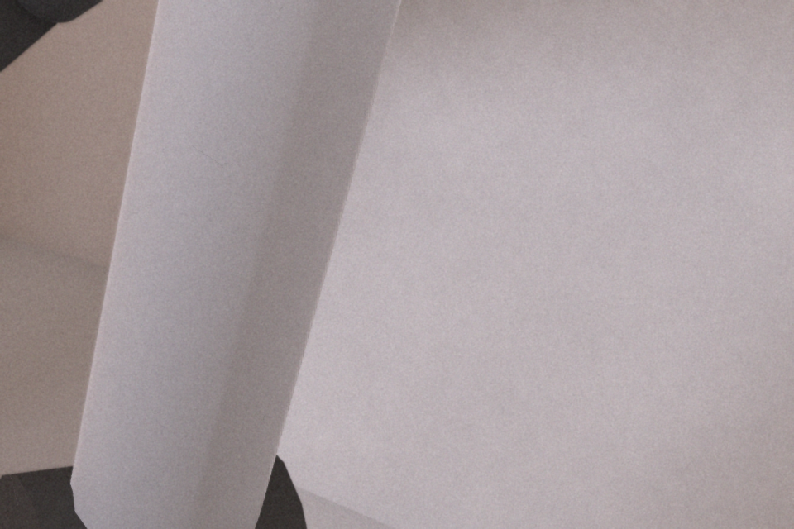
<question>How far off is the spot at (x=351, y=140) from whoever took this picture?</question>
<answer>463 millimetres.</answer>
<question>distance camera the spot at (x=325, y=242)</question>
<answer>484 millimetres.</answer>
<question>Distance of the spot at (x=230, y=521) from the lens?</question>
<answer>536 millimetres.</answer>
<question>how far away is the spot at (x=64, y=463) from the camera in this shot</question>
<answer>3084 millimetres.</answer>
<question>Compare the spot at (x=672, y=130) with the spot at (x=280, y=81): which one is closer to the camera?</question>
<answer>The spot at (x=280, y=81).</answer>
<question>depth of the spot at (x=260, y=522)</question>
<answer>565 millimetres.</answer>
